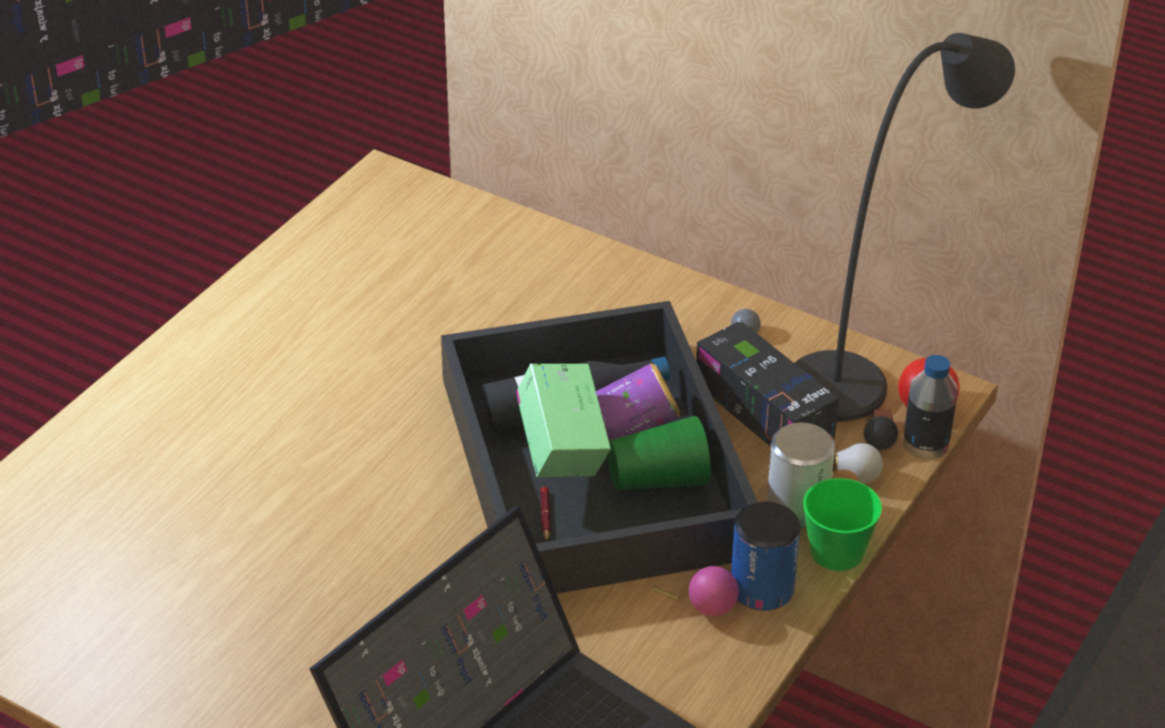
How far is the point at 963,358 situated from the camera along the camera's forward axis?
313.8 centimetres

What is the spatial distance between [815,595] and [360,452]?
593 mm

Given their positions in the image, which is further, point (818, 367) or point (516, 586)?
point (818, 367)

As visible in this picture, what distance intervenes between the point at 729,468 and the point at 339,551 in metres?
0.471

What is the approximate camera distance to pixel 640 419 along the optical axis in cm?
269.6

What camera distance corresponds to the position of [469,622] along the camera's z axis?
2.377m

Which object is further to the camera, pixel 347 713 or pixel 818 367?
pixel 818 367

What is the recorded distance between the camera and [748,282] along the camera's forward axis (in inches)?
129.11

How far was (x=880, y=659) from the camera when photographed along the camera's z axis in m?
3.597

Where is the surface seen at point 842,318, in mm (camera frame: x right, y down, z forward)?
(323, -57, 2763)

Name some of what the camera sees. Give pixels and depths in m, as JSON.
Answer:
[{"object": "ball", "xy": [714, 591], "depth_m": 2.508}, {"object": "bottle", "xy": [930, 410], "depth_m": 2.694}]

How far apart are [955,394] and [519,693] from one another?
2.194 ft

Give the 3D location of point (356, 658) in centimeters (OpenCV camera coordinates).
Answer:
(-23.2, 30.1, 227.7)

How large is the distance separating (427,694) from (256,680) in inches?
9.29

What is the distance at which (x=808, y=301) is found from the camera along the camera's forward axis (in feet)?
10.618

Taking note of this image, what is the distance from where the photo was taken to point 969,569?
337.0 centimetres

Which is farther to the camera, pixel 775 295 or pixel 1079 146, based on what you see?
pixel 775 295

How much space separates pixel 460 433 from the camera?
2.758m
